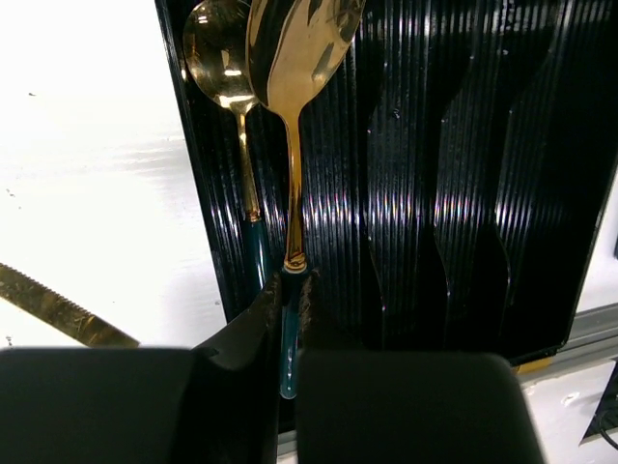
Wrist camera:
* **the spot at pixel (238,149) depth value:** 7 inches
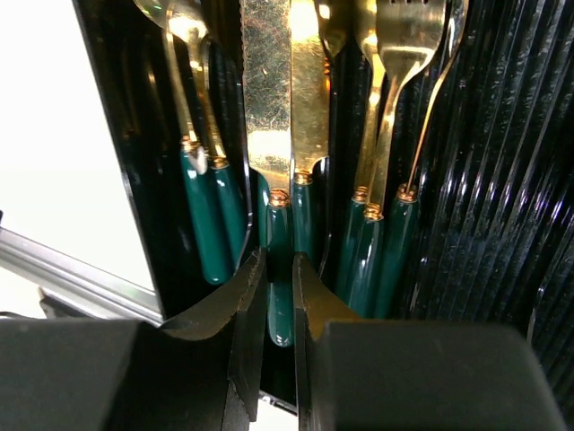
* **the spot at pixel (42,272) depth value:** 15 inches
